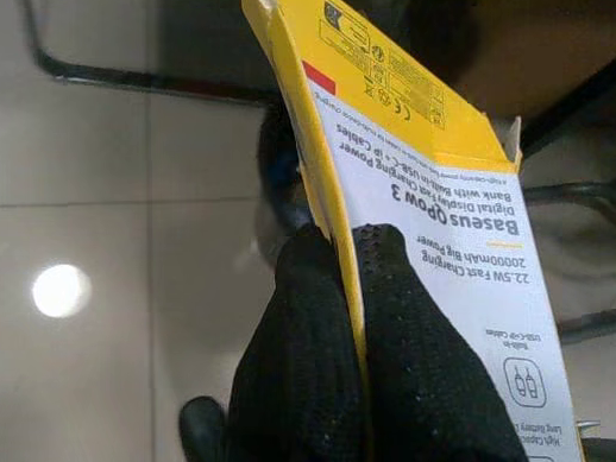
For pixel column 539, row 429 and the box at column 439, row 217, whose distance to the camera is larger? The box at column 439, row 217.
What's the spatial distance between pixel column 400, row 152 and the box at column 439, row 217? 21 mm.
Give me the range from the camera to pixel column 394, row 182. 124 mm.
